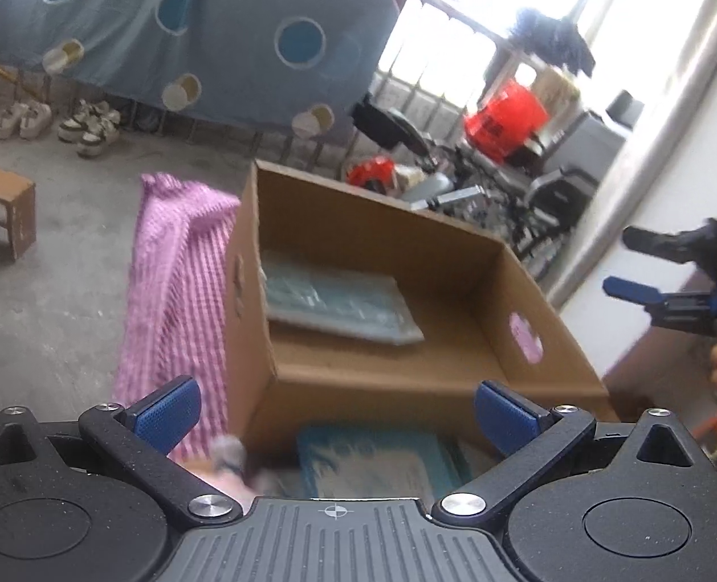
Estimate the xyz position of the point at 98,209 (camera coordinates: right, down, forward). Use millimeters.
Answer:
(-755, -236, 1070)

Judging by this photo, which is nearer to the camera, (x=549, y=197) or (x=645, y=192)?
(x=645, y=192)

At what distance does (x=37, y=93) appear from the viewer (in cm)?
123.7

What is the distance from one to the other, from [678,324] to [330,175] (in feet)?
5.635

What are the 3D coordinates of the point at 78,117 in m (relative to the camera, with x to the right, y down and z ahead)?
(-1.042, -0.650, 1.257)

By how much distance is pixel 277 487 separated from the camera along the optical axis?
0.252 m

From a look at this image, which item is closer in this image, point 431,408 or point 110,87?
point 431,408

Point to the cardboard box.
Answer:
(377, 363)

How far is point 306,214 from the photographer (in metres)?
0.464

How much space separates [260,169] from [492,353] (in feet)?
1.175

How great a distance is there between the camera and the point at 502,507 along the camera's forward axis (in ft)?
0.200

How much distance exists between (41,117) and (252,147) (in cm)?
90.3

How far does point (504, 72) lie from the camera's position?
1673mm

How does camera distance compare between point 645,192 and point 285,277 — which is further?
point 645,192

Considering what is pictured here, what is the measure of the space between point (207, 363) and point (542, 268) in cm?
129.2

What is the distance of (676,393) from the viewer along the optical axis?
1.162 m

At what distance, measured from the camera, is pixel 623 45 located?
151.4cm

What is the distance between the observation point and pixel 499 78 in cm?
169.1
